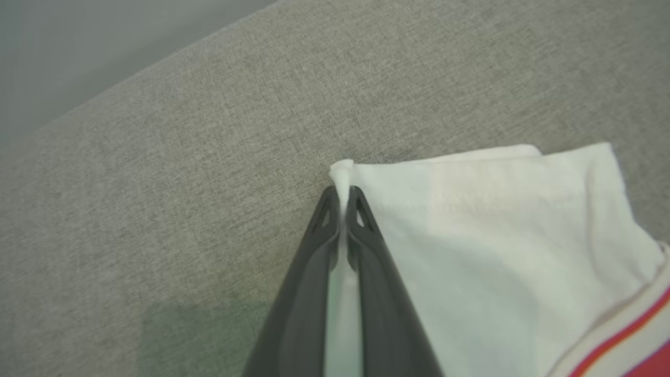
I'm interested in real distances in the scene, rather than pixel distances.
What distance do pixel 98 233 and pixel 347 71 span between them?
0.415ft

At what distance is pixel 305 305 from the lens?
6.2 centimetres

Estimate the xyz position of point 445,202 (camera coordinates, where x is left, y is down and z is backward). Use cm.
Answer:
(-4.2, 0.8, -9.7)

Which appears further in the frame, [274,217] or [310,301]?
[274,217]

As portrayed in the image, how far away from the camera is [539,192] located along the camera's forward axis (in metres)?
0.094

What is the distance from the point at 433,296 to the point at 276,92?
10.3cm

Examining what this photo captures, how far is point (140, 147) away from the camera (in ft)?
0.369

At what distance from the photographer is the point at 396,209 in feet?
0.320

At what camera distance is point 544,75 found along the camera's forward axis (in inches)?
4.21

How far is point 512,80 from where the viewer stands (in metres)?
0.107

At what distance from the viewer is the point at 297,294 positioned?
6.3cm

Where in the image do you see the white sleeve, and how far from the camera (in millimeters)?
(497,235), 93 millimeters

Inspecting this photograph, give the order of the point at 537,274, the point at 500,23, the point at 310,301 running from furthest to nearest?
the point at 500,23 > the point at 537,274 > the point at 310,301

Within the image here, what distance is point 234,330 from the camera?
9.3 cm

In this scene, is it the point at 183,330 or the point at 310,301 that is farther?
the point at 183,330

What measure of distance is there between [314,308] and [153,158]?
0.097m

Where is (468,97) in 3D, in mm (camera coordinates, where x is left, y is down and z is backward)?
(-56, -35, -107)

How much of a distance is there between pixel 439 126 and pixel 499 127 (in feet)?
0.078
